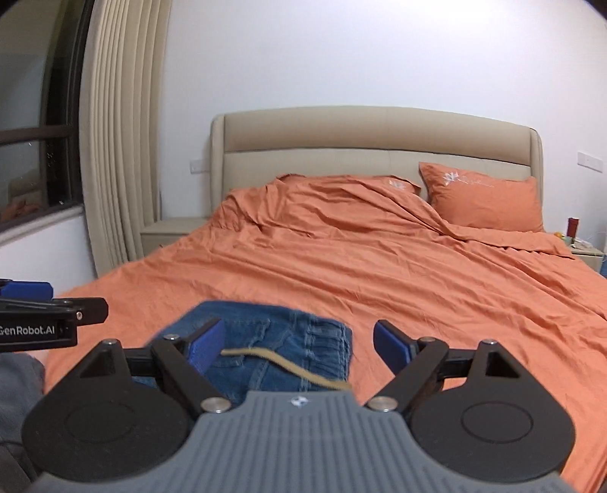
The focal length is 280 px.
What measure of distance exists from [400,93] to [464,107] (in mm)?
389

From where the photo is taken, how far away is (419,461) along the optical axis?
3.8cm

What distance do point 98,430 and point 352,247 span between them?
91.5 centimetres

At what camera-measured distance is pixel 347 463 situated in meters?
0.040

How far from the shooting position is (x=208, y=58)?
146.1 centimetres

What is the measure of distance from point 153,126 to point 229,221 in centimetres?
102.5

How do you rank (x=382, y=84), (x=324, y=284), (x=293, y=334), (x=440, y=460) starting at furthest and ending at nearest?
(x=382, y=84), (x=324, y=284), (x=293, y=334), (x=440, y=460)

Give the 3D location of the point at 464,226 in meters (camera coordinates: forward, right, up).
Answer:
(1.059, 0.696, 0.126)

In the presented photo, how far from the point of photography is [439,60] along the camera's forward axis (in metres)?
1.209

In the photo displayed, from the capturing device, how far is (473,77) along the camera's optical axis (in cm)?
119.2

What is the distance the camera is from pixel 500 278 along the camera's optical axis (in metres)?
0.679

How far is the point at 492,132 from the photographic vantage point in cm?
121.8

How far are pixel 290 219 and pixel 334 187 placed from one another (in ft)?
0.783

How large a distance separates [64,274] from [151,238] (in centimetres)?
57.7

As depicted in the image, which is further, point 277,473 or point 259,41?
point 259,41

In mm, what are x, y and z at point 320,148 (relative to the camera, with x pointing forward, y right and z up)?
(1445, 110, 582)

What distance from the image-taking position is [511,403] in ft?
0.155

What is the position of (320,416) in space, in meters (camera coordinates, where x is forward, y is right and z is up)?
(0.053, 0.004, -0.034)

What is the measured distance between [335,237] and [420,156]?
0.750 m

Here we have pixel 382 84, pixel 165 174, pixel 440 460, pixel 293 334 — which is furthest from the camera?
pixel 165 174

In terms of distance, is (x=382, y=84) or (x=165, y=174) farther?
(x=165, y=174)

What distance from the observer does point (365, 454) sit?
41 millimetres
